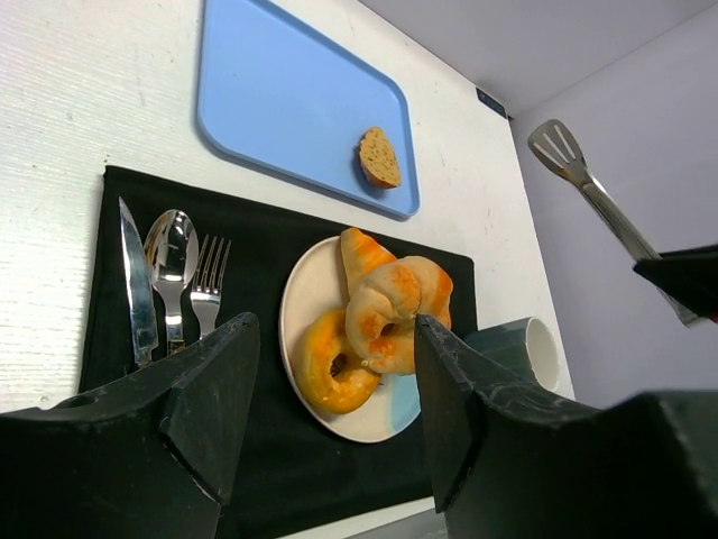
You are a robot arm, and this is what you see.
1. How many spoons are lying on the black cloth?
One spoon
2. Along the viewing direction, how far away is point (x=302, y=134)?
19.5 inches
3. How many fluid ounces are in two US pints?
32 fluid ounces
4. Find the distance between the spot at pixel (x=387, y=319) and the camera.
14.6 inches
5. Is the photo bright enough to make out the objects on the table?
Yes, the scene is well lit and the objects on the table are easy to make out.
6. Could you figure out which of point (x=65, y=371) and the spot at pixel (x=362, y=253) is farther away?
The spot at pixel (x=362, y=253)
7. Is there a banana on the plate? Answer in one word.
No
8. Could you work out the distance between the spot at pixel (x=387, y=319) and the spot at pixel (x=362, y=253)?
3.4 inches
